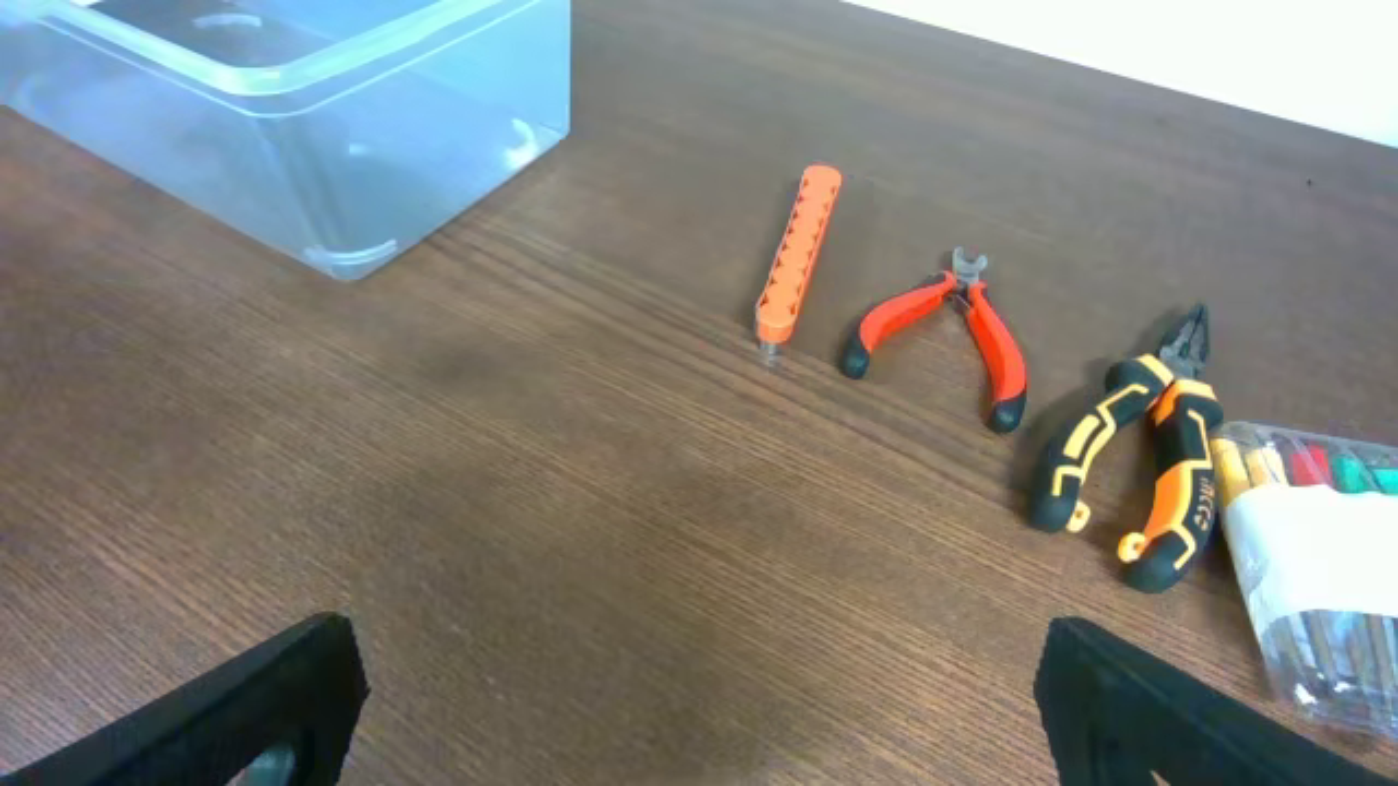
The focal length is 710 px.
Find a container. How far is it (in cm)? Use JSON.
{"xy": [328, 118], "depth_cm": 26.1}
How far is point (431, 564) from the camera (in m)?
0.23
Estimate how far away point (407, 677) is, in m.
0.21
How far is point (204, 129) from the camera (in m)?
0.27
